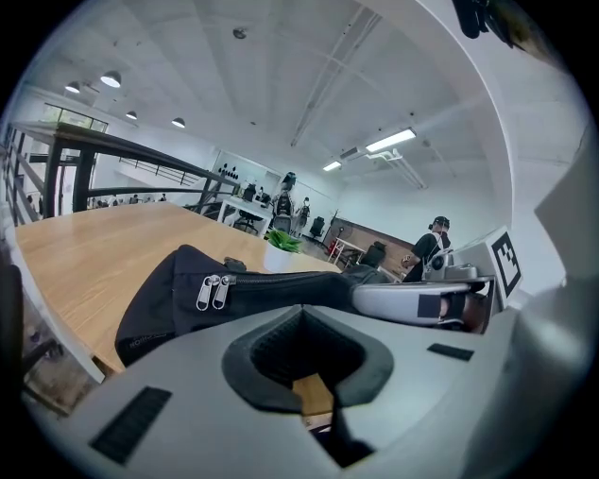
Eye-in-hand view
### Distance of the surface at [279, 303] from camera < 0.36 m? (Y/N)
Y

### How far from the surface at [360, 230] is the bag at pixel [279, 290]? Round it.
4.6 m

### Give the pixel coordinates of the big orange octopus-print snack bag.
I can't tell, because I don't see any big orange octopus-print snack bag.

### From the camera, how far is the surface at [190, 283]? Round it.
0.1 m

